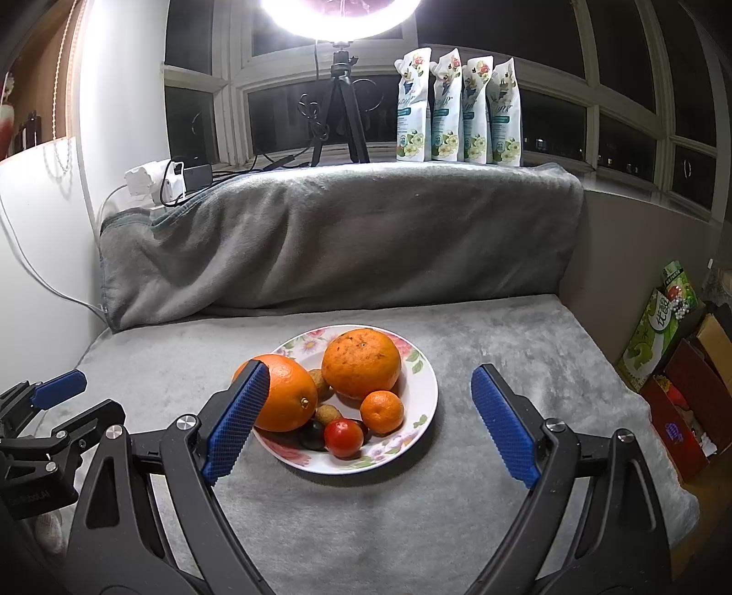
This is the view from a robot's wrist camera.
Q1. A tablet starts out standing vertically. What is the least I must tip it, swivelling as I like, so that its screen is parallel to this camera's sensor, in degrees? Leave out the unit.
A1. 32

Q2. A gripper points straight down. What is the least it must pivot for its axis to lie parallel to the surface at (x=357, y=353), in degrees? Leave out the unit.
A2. 75

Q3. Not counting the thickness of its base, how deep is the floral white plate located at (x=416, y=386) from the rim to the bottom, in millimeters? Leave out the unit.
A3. 27

